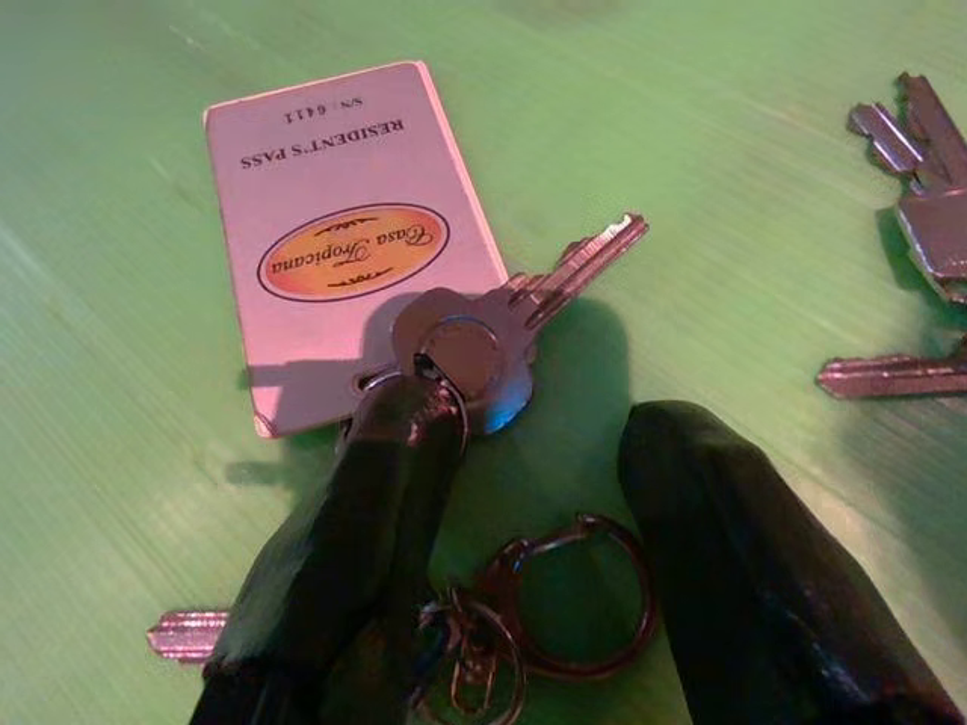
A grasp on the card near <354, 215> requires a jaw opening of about 0.05 m.
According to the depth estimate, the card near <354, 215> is 0.12 m from the camera.
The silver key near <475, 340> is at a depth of 0.11 m.
